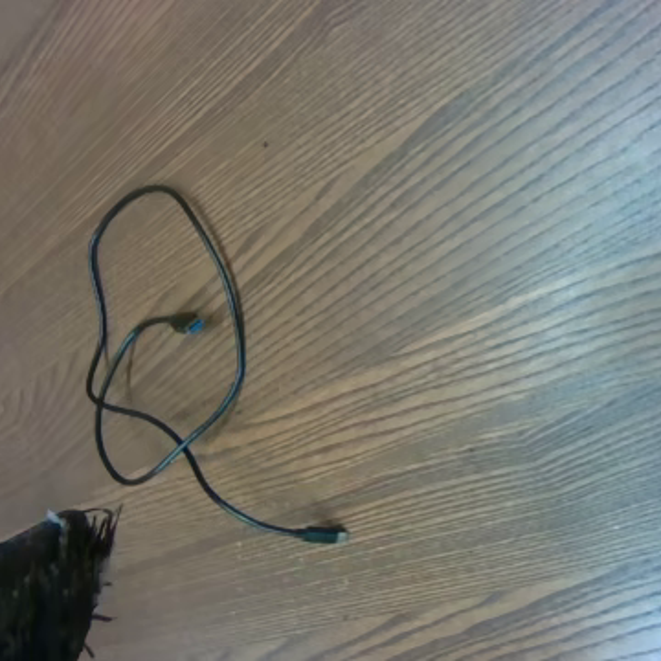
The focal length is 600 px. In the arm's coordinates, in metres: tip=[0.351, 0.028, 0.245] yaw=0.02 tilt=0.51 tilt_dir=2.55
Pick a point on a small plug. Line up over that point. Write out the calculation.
Small plug: pixel (184, 322)
Where the gripper would land: (605, 331)
Gap right in the picture ~ -0.309 m
Gap up in the picture ~ -0.014 m
Picture right, in the arm's axes = (cos(yaw), sin(yaw)) = (cos(0.02), sin(0.02)) = (1.000, 0.020)
Picture up, in the arm's axes = (-sin(yaw), cos(yaw)) = (-0.020, 1.000)
Move = gap right * picture right + gap up * picture up = -0.309 * (1.000, 0.020) + (-0.014) * (-0.020, 1.000) = (-0.309, -0.020) m
Goal = tip + move = (0.351, 0.028) + (-0.309, -0.020) = (0.042, 0.008) m
Distance to move = sqrt((-0.309)**2 + (-0.020)**2) = 0.310 m
Lined up before the move (within 0.02 m)? 0.310 >= 0.02, so no
